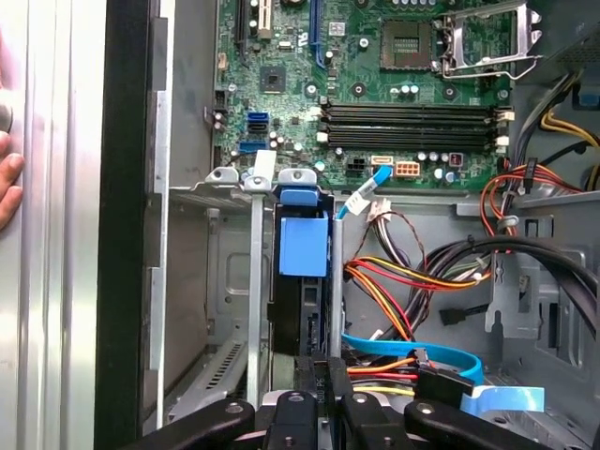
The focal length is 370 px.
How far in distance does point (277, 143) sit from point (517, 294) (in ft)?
0.700

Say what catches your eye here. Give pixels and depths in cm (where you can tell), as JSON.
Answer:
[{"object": "light-blue flat cable", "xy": [384, 347]}, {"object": "green motherboard", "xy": [375, 75], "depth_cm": 30.7}, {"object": "disk", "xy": [303, 280], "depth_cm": 17.1}]

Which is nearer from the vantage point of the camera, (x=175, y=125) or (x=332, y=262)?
(x=332, y=262)

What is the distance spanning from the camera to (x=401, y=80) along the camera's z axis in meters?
0.306

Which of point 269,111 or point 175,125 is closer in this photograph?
point 175,125

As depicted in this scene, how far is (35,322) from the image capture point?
33.3 cm

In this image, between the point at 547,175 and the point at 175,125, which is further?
the point at 547,175

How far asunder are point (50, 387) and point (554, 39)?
50.0cm

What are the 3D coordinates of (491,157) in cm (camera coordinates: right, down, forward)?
(15.8, -6.0, 30.4)

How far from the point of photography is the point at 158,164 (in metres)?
0.159

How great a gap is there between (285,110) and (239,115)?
1.52 inches

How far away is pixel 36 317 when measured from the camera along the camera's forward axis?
0.333 m

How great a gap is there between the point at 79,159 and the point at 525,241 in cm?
36.6

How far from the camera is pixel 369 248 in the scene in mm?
317

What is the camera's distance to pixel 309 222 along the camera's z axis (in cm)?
16.7

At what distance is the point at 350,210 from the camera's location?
0.257 meters

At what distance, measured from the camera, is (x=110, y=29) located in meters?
0.153

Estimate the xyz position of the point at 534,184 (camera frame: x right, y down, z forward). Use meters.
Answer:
(0.176, -0.034, 0.276)
